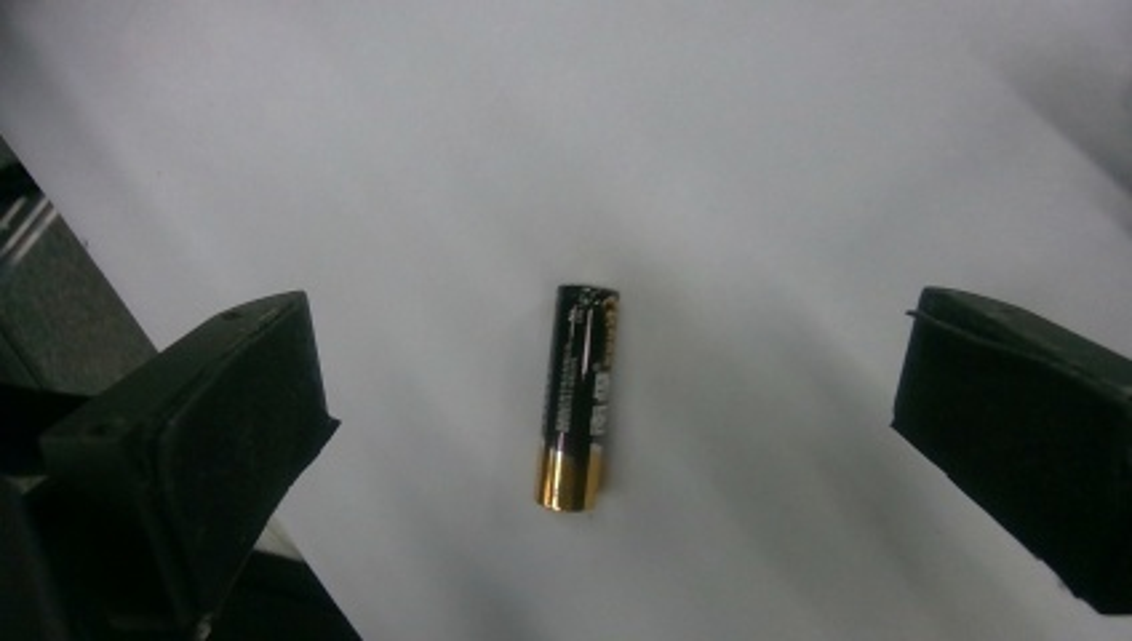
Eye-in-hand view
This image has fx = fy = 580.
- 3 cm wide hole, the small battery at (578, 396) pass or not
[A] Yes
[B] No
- [A]
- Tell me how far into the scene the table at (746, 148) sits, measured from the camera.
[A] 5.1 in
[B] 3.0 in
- [A]
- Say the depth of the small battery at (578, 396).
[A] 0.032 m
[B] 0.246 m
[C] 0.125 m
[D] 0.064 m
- [C]
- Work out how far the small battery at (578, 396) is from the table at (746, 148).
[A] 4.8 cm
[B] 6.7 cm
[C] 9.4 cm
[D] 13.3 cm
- [B]
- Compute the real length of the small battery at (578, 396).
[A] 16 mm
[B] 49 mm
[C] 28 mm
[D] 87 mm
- [B]
